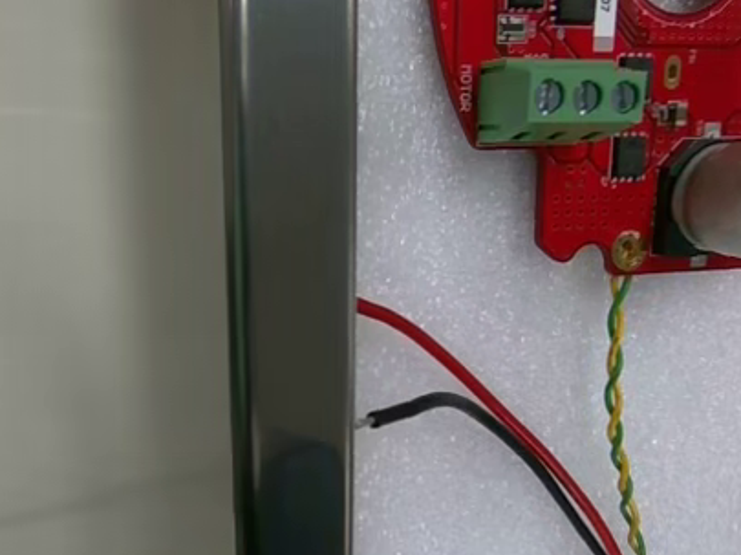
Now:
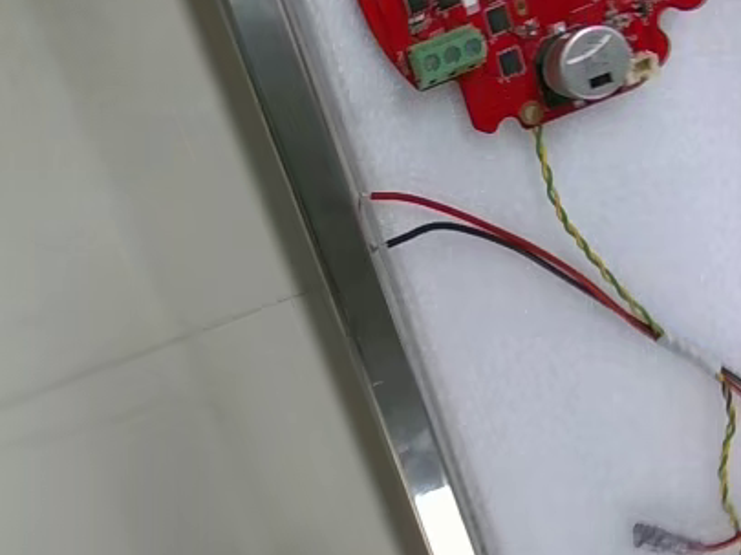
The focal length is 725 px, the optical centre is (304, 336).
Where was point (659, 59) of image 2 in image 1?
out of view
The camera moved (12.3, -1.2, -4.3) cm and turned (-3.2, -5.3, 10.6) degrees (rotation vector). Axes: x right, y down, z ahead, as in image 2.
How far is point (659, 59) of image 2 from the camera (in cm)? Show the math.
Match in image 1: out of view, so can't triangulate
Depth by eye ≈ 17.9 cm
